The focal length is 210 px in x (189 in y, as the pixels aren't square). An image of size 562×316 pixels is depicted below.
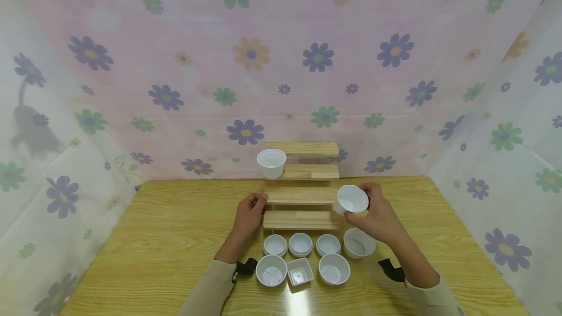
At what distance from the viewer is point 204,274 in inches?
16.84

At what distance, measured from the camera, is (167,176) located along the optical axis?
2.329 ft

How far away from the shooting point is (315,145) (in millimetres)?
588

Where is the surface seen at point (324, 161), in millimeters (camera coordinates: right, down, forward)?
(121, 13, 664)

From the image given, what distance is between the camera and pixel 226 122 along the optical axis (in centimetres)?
53.3

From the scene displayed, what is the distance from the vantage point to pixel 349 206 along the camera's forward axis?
1.623ft

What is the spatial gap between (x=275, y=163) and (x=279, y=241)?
0.737 ft

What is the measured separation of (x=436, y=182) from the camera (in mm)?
703

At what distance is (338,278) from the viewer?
49.6 cm

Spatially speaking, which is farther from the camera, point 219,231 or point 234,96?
point 219,231

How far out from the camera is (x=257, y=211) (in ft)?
1.703

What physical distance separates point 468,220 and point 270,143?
0.602 m

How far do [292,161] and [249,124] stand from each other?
19.7cm

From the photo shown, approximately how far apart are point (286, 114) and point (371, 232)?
35.0 centimetres

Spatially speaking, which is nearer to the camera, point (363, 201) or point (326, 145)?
point (363, 201)

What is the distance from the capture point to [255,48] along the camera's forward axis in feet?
1.331

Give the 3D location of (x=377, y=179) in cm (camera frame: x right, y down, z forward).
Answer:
(31.8, 8.1, 72.9)

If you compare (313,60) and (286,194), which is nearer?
(313,60)

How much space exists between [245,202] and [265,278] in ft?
0.659

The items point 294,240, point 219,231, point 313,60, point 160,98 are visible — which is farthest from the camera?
point 219,231

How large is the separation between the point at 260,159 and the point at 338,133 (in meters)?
0.229

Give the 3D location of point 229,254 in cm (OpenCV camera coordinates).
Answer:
(-12.3, 23.0, 45.2)

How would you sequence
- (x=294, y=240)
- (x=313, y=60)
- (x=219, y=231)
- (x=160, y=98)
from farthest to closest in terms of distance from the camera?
(x=219, y=231) → (x=294, y=240) → (x=160, y=98) → (x=313, y=60)
